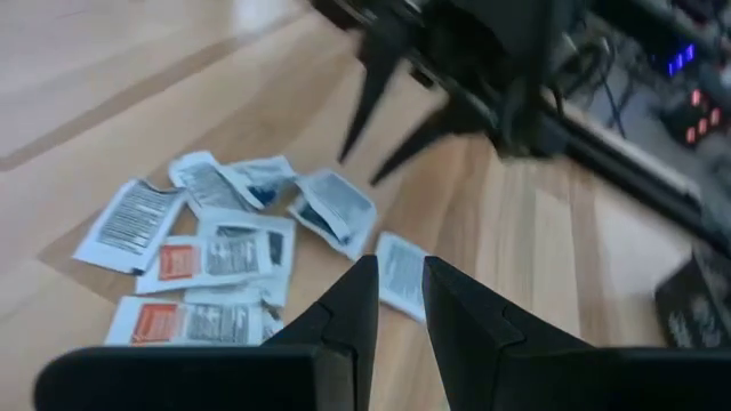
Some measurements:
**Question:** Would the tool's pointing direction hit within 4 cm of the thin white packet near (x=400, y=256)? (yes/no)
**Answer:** No.

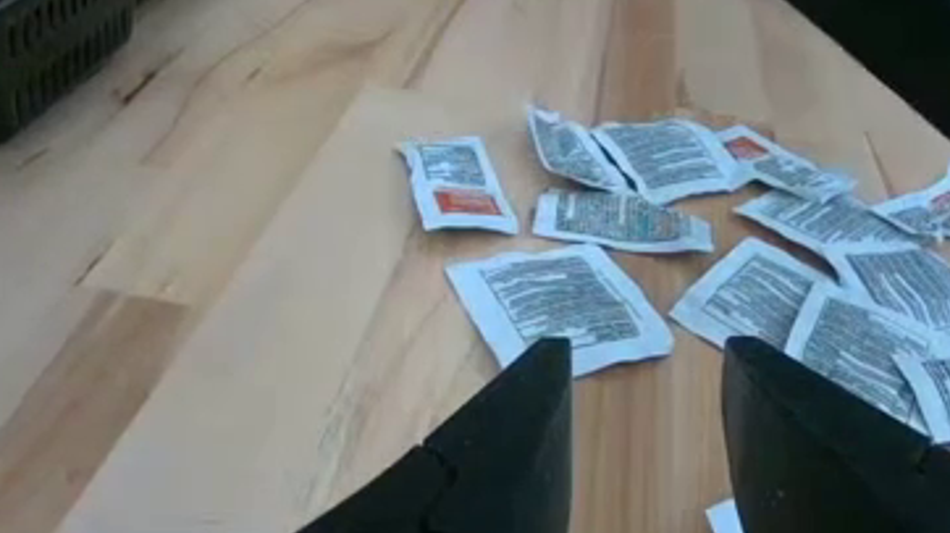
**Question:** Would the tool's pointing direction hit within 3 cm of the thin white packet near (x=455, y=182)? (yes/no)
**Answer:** No.

